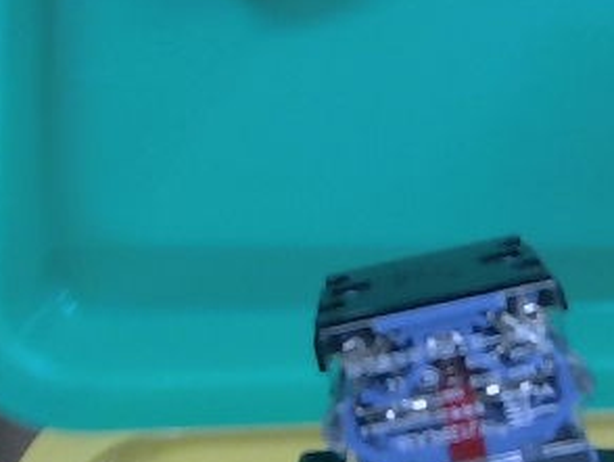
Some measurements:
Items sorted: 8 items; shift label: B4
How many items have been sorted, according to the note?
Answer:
The note says 8 items have been sorted.
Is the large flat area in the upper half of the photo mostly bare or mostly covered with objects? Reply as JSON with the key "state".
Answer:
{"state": "mostly bare"}
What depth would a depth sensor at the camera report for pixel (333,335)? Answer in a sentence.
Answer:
The distance from the camera to pixel (333,335) is 154 millimetres.
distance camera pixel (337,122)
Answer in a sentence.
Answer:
Pixel (337,122) is at a depth of 280 millimetres.
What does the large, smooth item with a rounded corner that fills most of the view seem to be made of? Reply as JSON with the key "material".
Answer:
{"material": "plastic"}
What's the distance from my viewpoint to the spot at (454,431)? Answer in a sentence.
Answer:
In camera coordinates, the spot at (454,431) has a depth of 143 millimetres.
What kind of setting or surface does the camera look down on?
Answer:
The camera looks down on a teal tray or bin, with something yellow along its lower edge.
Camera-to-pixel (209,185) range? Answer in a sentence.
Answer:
The range from the camera to pixel (209,185) is 277 millimetres.
